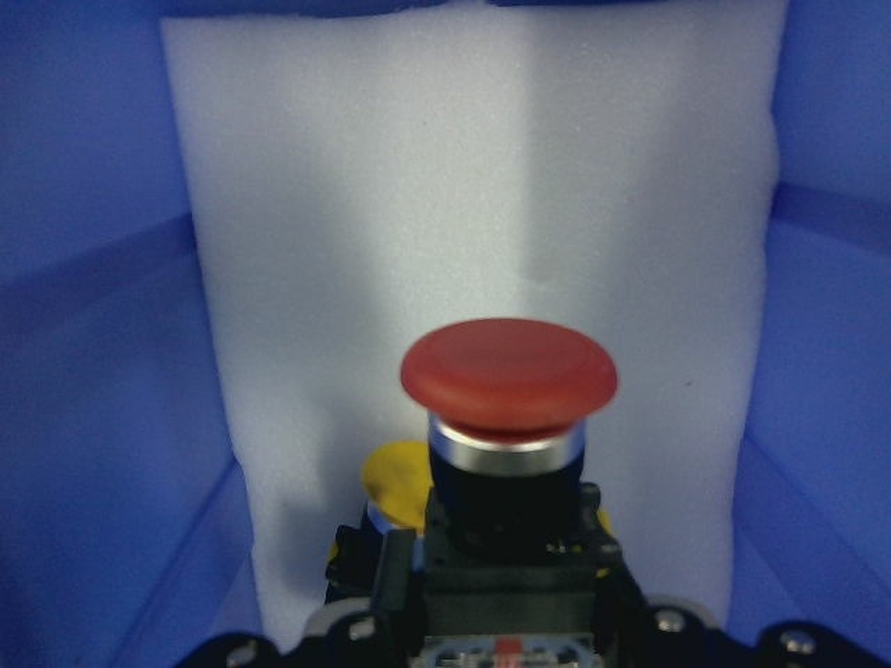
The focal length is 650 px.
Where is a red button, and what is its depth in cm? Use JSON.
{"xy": [506, 376], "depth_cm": 13.1}
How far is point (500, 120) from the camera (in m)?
0.187
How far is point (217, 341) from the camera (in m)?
0.208
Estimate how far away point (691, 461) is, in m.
0.223
